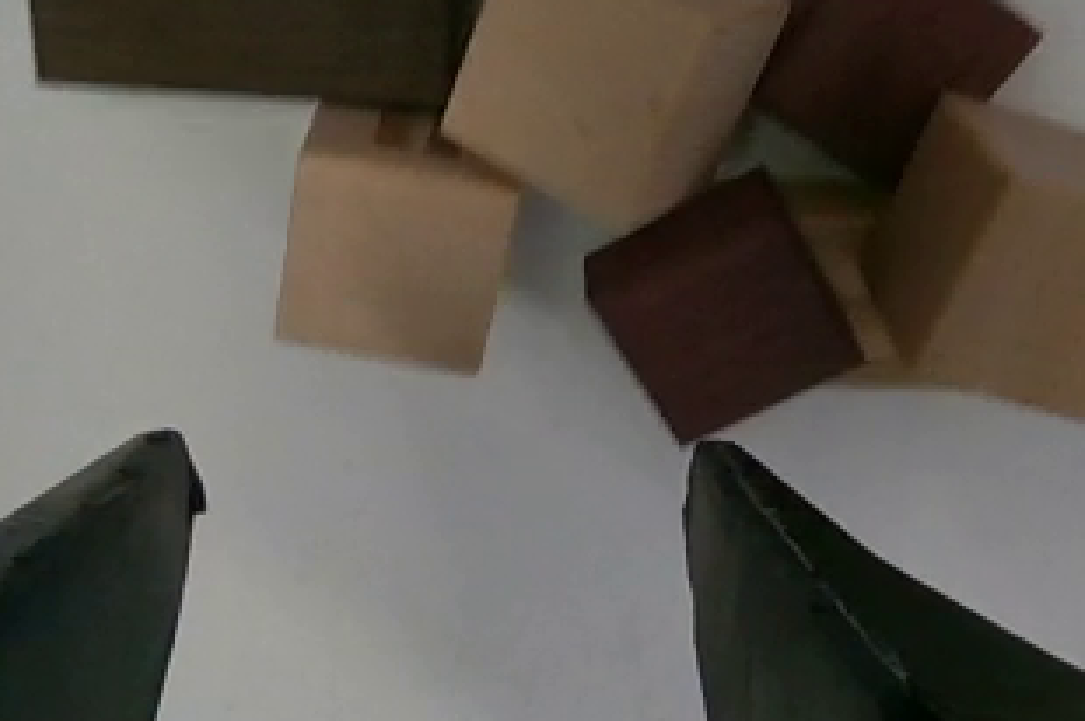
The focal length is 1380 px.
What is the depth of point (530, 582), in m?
0.251
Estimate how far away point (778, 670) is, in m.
0.099
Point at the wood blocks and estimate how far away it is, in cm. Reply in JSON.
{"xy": [610, 68], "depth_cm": 16.9}
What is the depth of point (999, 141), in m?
0.173
